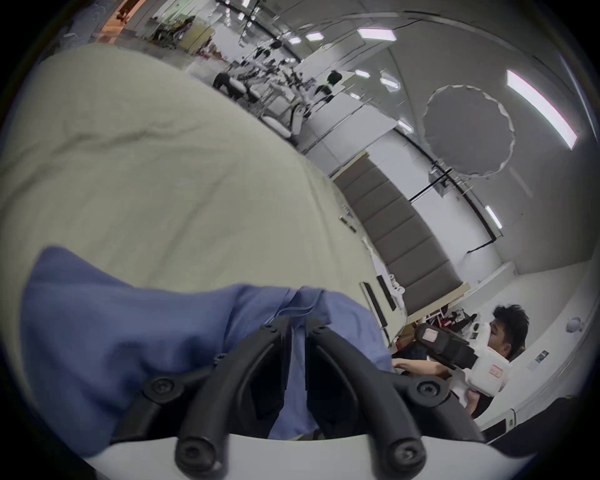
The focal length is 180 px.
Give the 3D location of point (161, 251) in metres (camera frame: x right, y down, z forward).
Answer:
(-0.120, 0.009, 0.124)

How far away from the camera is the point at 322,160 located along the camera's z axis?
119.64 inches

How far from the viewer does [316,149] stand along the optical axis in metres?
3.215

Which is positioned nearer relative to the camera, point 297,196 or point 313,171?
point 297,196

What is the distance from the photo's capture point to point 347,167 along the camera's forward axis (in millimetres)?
1298

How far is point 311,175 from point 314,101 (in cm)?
193.6

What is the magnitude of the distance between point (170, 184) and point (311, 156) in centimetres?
351.9

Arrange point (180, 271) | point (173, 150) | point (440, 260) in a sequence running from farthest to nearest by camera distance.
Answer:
1. point (440, 260)
2. point (173, 150)
3. point (180, 271)

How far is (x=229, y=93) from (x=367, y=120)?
2.623 meters

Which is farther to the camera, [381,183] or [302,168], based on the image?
[381,183]

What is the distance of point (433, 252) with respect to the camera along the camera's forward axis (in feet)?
2.611

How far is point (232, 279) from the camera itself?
0.559 feet

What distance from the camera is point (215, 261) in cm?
16.6

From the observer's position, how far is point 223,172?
26.9 centimetres

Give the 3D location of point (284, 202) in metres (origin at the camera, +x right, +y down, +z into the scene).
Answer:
(-0.035, -0.085, 0.385)

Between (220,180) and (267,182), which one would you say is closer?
(220,180)

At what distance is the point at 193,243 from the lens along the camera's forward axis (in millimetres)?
156

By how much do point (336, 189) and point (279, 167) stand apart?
2.348ft

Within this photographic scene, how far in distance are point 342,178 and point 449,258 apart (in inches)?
37.30

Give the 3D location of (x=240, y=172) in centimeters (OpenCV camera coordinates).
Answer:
(-11.5, -13.3, 31.2)

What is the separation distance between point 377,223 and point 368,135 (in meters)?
2.289

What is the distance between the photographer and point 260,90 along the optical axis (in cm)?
365.7

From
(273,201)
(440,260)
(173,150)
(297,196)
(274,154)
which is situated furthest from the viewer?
(440,260)
